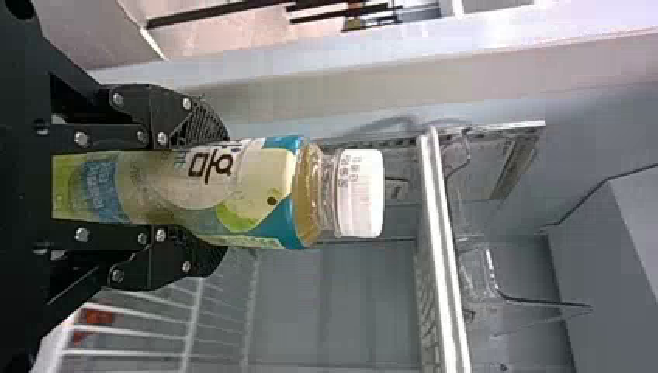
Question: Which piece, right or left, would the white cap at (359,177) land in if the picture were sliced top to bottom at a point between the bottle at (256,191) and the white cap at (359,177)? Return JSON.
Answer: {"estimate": "right"}

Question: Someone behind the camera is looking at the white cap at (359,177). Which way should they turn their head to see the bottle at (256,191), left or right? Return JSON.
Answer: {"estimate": "left"}

